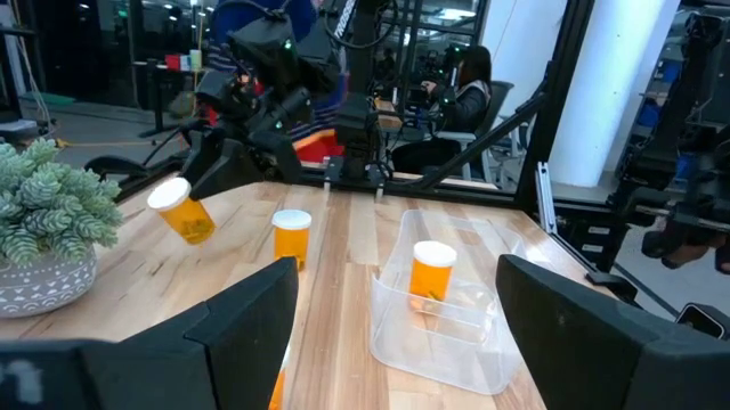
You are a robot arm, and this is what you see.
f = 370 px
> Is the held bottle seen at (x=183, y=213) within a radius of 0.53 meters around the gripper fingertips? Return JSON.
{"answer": true}
